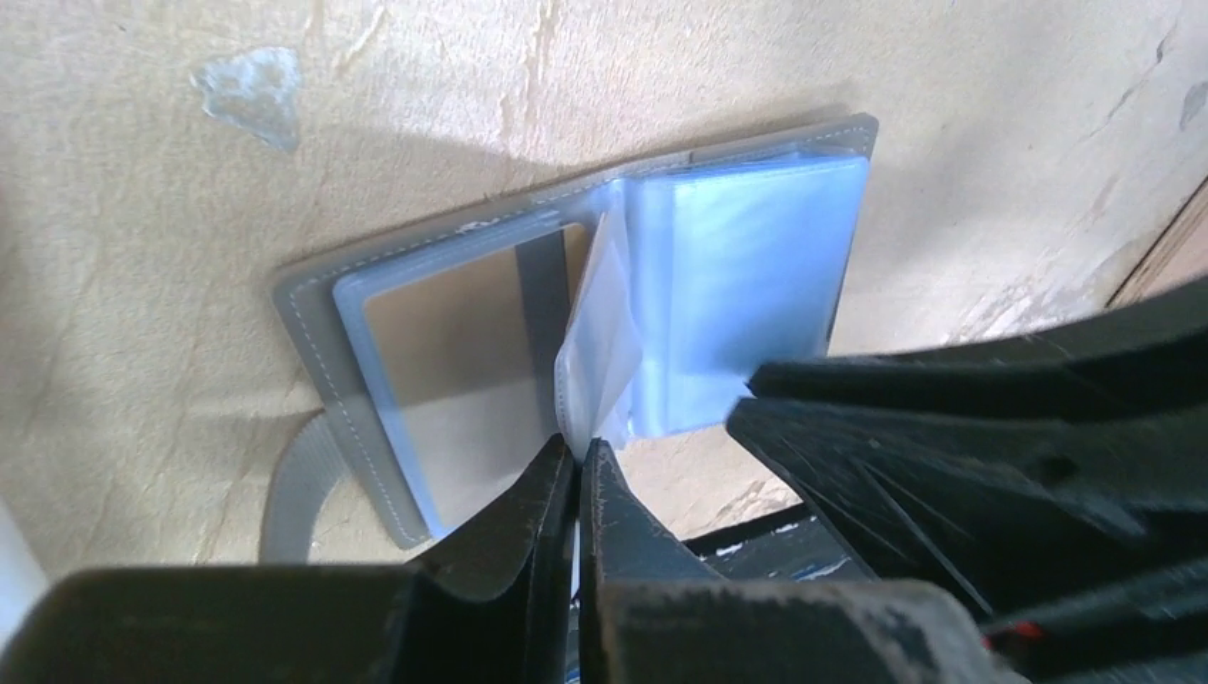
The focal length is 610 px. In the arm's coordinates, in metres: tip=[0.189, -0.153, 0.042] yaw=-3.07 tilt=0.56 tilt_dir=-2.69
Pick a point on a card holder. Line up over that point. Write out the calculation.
Card holder: pixel (651, 299)
Going straight down, the gripper lands at: (521, 368)
Error right in the picture ~ 0.035 m
Error up in the picture ~ 0.019 m
Picture right, in the arm's axes = (cos(yaw), sin(yaw)) = (cos(-3.07), sin(-3.07)) = (-0.997, -0.072)
Picture up, in the arm's axes = (-sin(yaw), cos(yaw)) = (0.072, -0.997)
Move = error right * picture right + error up * picture up = 0.035 * (-0.997, -0.072) + 0.019 * (0.072, -0.997) = (-0.034, -0.021) m
Goal = tip + move = (0.189, -0.153) + (-0.034, -0.021) = (0.155, -0.174) m
Length of the move = sqrt((-0.034)**2 + (-0.021)**2) = 0.040 m
Already lined up (within 0.02 m)? 0.040 >= 0.02, so no
